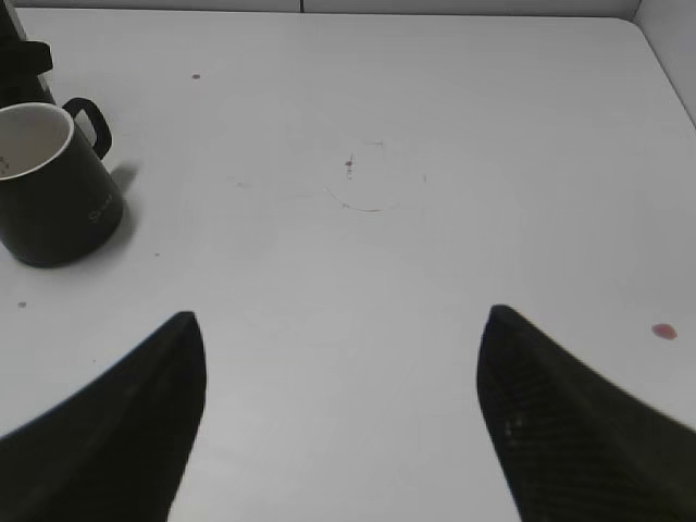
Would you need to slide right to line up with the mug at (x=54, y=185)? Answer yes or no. no
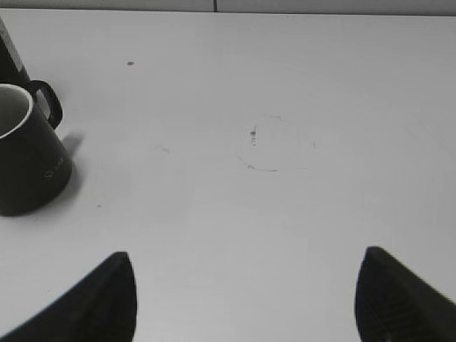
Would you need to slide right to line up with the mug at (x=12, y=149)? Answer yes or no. no
